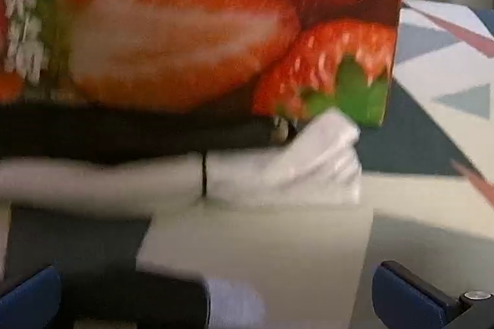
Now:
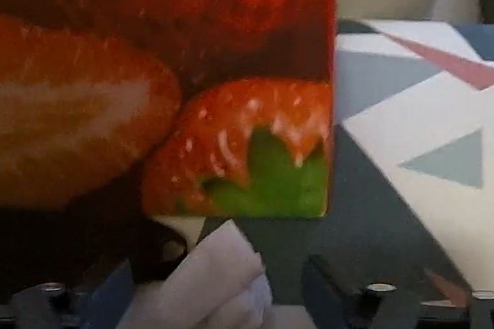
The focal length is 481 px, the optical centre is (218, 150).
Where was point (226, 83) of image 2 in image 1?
[330, 23]
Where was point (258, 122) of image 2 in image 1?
[347, 50]
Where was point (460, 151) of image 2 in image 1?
[474, 95]
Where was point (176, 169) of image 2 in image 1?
[284, 82]
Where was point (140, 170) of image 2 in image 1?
[257, 81]
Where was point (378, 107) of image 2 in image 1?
[413, 61]
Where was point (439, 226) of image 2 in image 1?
[459, 138]
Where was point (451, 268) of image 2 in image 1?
[467, 162]
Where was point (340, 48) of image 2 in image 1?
hidden
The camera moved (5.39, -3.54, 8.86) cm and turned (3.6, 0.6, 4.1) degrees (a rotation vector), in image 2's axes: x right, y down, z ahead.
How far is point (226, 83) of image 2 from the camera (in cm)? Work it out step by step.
Same point in image 1: (330, 23)
Lens distortion: too large to triangulate
Depth ≈ 18.2 cm
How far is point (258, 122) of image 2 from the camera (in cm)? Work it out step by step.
Same point in image 1: (347, 50)
Lens distortion: too large to triangulate
Depth ≈ 18.9 cm
